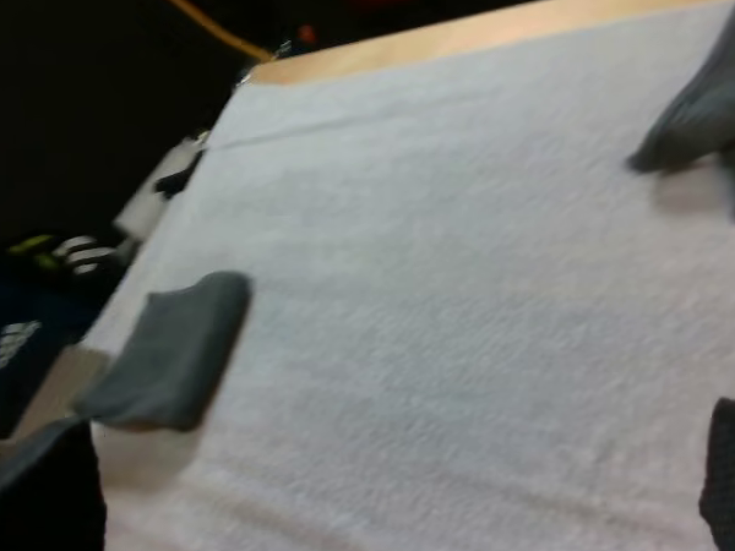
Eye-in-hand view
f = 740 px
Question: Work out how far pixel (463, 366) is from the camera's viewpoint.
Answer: Around 522 millimeters

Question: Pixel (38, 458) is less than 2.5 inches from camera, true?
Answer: No

